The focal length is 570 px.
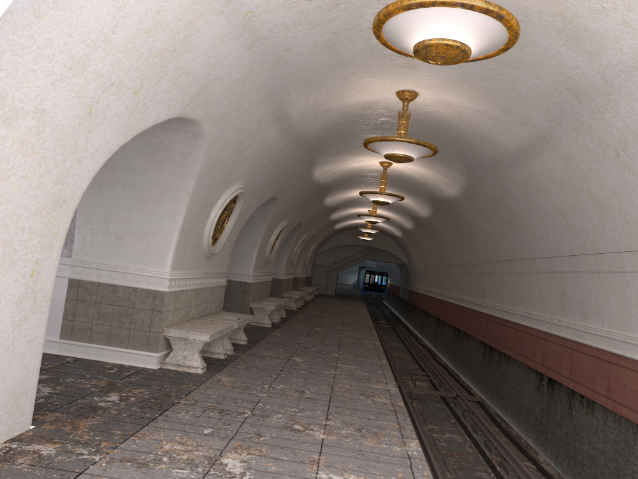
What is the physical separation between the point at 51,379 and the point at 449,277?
584 inches

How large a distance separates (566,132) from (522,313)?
16.5ft

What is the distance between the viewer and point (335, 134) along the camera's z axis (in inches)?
378

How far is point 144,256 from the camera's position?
720 centimetres

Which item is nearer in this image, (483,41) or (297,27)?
(483,41)

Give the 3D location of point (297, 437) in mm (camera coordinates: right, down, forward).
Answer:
(-188, 1769, 5064)

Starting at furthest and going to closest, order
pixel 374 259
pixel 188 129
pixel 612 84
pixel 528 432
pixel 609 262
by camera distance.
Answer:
pixel 374 259, pixel 528 432, pixel 609 262, pixel 188 129, pixel 612 84

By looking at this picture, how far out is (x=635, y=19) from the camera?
4189mm

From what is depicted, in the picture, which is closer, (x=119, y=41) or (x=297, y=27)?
(x=119, y=41)

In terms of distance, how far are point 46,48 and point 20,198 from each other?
1034 mm

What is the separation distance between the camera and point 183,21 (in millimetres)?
4187

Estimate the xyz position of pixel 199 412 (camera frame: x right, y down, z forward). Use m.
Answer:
(-1.14, 1.66, 5.42)

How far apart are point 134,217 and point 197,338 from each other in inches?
68.0

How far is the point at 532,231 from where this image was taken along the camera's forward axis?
31.2ft

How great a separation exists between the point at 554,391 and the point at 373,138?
504 cm

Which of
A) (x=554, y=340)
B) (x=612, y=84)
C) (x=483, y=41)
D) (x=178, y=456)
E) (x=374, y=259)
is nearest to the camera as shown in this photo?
(x=483, y=41)

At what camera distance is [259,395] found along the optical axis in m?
6.45

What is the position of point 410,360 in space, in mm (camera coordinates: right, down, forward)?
(3062, 4045, 18975)

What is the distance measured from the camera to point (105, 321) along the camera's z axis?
7.18 meters

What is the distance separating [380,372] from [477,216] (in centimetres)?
494

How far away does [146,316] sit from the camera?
7.15 metres

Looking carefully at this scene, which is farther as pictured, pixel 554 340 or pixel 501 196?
pixel 501 196

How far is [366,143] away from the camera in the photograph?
7.50 metres
